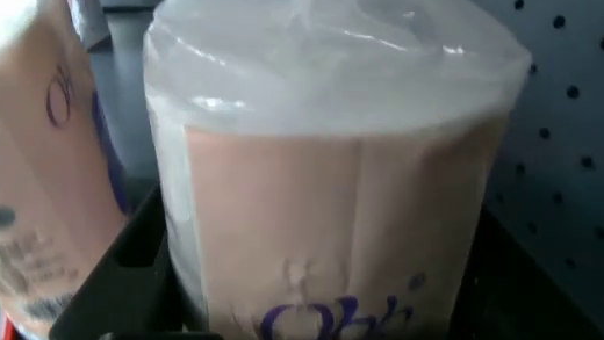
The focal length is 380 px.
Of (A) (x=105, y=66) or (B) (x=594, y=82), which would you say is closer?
(B) (x=594, y=82)

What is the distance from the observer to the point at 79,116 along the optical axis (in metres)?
0.159

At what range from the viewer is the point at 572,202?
23.1 cm

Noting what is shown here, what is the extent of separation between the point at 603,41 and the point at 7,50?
277 millimetres

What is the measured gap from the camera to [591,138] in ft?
0.724

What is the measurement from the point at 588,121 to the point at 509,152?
5.0cm

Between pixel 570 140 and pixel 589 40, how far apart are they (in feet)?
0.182

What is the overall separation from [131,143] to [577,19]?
35.0 cm

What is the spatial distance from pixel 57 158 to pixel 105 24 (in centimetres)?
46.0

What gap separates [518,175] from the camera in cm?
25.9

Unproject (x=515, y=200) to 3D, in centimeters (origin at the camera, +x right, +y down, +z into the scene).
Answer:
(14.0, 2.0, 26.2)

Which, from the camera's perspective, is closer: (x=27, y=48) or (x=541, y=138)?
(x=27, y=48)

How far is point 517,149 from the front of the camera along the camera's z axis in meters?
0.259

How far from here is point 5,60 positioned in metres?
0.118

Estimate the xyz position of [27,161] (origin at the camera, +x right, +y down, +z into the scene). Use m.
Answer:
(-0.107, -0.003, 0.140)

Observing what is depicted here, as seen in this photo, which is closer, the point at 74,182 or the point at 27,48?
the point at 27,48

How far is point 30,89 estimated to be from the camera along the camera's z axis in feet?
0.426

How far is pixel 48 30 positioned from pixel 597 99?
0.875 feet

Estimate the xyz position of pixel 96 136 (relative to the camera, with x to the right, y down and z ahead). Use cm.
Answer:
(-9.8, -1.6, 17.5)

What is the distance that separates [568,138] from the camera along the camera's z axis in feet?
0.757

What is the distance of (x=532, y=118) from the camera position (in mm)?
249

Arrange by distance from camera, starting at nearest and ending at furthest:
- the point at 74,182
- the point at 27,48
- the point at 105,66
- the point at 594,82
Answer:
the point at 27,48
the point at 74,182
the point at 594,82
the point at 105,66

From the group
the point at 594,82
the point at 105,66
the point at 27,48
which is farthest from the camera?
the point at 105,66
